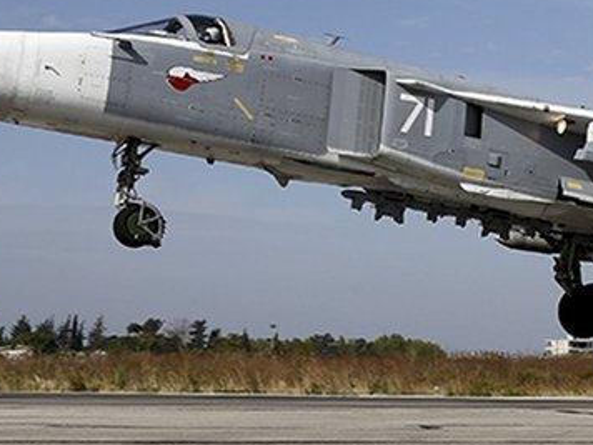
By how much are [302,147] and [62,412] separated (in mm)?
10614

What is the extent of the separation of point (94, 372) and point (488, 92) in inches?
405

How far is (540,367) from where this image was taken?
3266 cm

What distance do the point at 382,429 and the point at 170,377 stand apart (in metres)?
18.4

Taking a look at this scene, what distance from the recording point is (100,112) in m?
22.6

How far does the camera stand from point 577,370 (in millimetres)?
33131

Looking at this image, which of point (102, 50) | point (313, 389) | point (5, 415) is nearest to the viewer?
point (5, 415)

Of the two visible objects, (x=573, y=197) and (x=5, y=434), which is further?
(x=573, y=197)

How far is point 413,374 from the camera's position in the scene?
97.1 ft

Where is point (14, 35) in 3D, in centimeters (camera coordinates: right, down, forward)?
(-433, -288, 2252)

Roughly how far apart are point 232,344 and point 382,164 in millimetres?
18192

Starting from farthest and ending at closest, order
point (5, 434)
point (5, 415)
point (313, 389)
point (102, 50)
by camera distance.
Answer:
point (313, 389) > point (102, 50) > point (5, 415) > point (5, 434)

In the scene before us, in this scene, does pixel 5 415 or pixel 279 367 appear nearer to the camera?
pixel 5 415

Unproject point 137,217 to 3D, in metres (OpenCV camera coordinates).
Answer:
(-2.54, -0.07, 23.08)

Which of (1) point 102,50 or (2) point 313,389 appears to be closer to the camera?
(1) point 102,50

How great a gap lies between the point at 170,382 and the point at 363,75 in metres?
8.26

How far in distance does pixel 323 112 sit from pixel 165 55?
2.71 meters

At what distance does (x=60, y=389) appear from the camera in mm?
26797

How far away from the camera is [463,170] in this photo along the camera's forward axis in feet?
78.1

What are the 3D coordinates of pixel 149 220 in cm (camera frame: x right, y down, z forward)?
(-236, -2, 2310)

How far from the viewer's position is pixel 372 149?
23.5 metres

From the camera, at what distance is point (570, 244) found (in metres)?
27.3

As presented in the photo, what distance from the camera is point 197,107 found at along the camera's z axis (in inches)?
897
